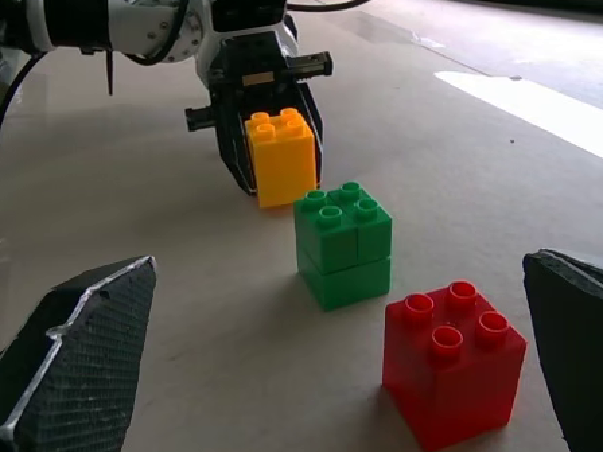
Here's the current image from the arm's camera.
Query: Is the spot at pixel column 179, row 361 in front of the red cube at column 451, row 359, as seen from the camera?
Result: no
Query: The spot at pixel column 76, row 136 vs the spot at pixel column 339, row 363: is the first one farther from the camera?
Result: yes
Query: what depth is the spot at pixel column 286, row 304 at
Result: around 9.0 in
